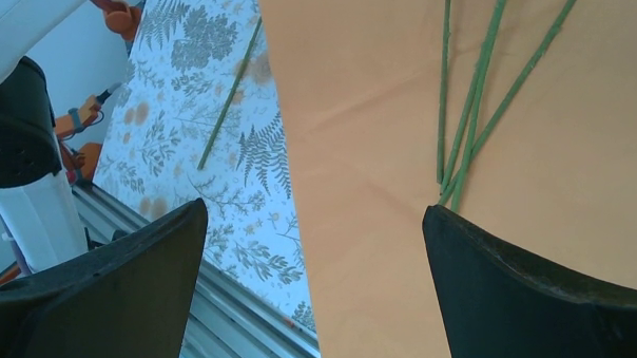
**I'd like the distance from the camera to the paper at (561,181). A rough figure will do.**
30 cm.

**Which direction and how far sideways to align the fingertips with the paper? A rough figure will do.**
18 cm right.

